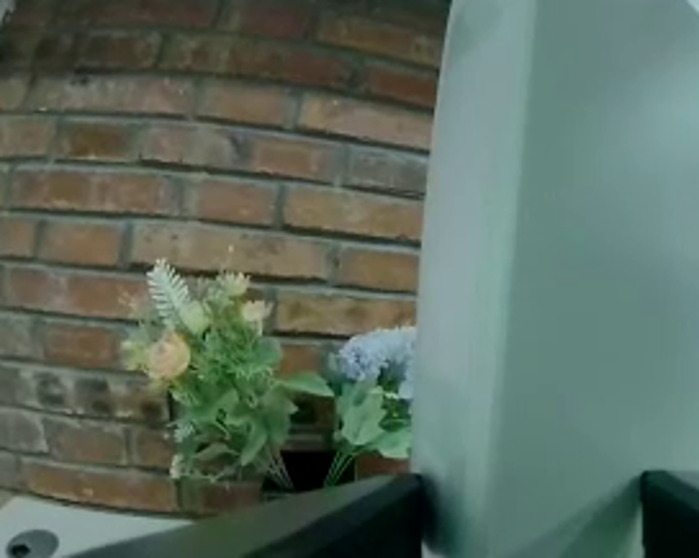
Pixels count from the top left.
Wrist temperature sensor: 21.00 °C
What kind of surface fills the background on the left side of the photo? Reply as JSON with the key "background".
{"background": "brick wall"}
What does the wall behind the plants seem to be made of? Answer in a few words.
Reddish-brown bricks and mortar
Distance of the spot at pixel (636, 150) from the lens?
6.6 centimeters.
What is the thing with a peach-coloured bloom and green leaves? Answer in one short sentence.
It is a bunch of flowers with green foliage.
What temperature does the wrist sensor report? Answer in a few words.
21.00 °C
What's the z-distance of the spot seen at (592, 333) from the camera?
6.4 centimeters.
